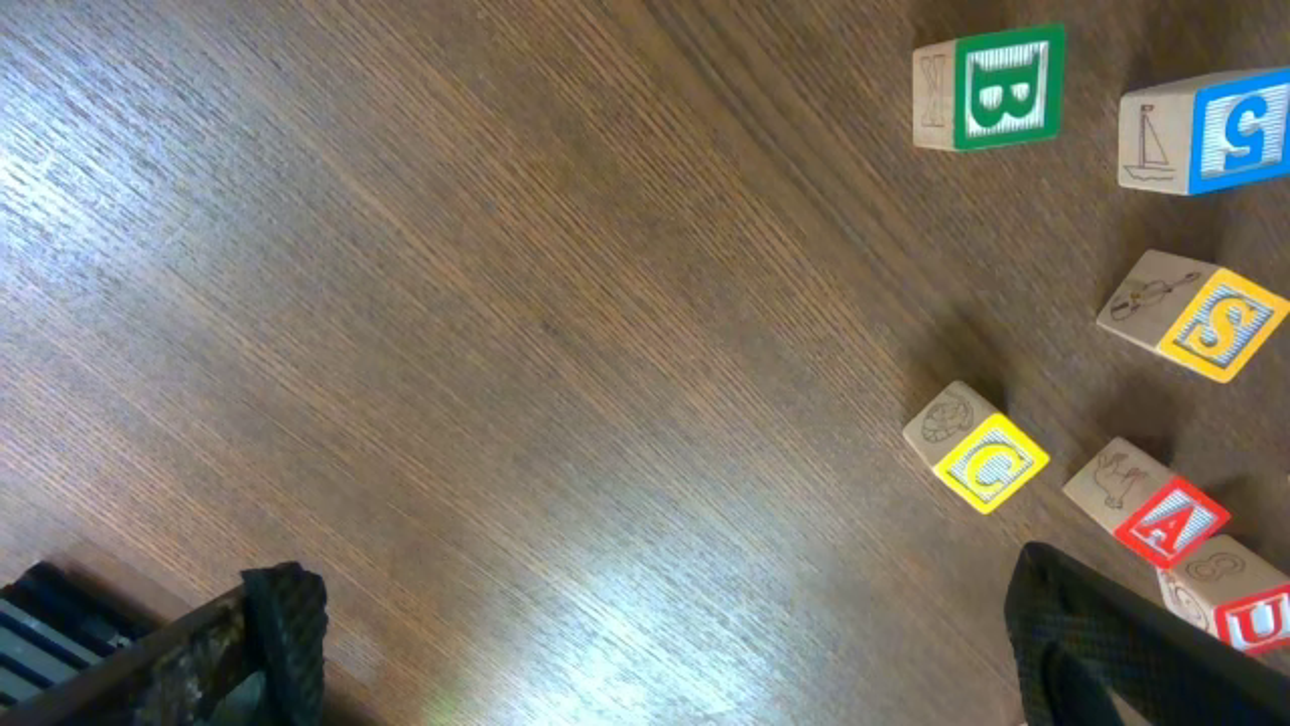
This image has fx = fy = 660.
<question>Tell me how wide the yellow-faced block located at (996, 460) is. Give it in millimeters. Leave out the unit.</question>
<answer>29</answer>
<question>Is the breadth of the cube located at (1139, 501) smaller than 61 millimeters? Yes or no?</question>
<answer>Yes.</answer>
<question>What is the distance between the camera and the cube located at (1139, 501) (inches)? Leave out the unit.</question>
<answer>9.0</answer>
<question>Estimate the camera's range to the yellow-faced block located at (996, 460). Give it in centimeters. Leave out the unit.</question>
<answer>22.3</answer>
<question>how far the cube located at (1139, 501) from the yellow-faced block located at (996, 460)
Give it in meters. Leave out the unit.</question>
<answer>0.058</answer>
